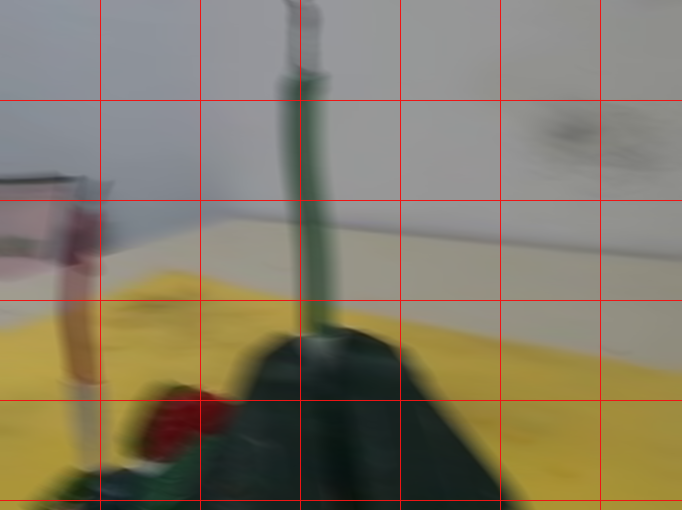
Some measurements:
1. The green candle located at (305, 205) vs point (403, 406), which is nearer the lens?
point (403, 406)
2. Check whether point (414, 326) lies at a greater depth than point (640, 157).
no
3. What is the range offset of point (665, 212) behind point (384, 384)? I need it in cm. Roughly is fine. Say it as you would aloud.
fifty-four centimetres
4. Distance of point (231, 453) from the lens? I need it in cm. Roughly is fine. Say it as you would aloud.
seven centimetres
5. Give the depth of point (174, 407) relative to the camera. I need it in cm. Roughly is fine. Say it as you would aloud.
fourteen centimetres
